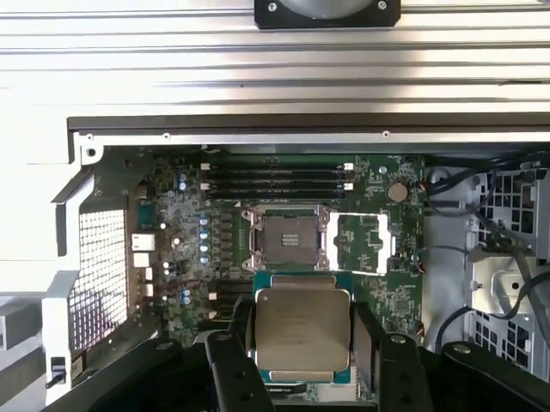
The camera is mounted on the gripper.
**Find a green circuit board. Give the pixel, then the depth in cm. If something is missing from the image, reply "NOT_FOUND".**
[180, 215], 37 cm

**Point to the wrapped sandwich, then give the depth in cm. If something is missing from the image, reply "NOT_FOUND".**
NOT_FOUND

